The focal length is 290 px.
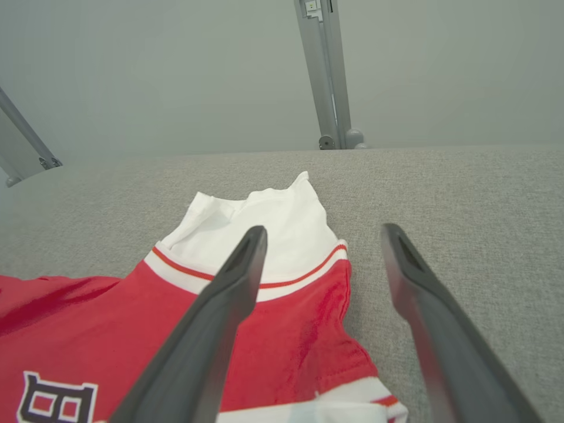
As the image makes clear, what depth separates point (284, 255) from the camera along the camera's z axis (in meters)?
0.199

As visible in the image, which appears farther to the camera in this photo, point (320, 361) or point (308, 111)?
point (308, 111)

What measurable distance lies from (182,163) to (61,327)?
0.826 ft

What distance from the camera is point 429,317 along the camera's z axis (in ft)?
0.222

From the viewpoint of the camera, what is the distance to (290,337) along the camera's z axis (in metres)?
0.143

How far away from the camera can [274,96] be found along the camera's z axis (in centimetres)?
64.3

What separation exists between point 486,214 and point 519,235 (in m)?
0.026

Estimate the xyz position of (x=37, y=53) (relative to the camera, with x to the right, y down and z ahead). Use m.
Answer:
(-0.648, -0.421, 0.809)

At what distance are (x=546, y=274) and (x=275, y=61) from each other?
1.921ft

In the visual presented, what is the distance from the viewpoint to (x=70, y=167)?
52.4 centimetres

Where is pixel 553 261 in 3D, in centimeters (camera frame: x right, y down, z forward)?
(15.9, 3.0, 15.1)

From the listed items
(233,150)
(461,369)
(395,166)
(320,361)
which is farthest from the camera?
(233,150)

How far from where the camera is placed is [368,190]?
0.248 meters

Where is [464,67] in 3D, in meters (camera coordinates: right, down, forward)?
(0.328, -0.259, 0.485)

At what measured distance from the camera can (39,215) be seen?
384 mm

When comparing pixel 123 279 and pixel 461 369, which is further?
pixel 123 279

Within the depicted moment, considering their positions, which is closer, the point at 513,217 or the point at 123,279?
the point at 513,217

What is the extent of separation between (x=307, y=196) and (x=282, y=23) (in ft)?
1.513

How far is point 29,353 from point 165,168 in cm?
25.8

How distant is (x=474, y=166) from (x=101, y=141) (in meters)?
1.031

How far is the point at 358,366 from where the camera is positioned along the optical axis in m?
0.121

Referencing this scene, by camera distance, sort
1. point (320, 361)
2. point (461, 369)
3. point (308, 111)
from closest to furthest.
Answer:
point (461, 369), point (320, 361), point (308, 111)

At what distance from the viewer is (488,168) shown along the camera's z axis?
0.785 ft
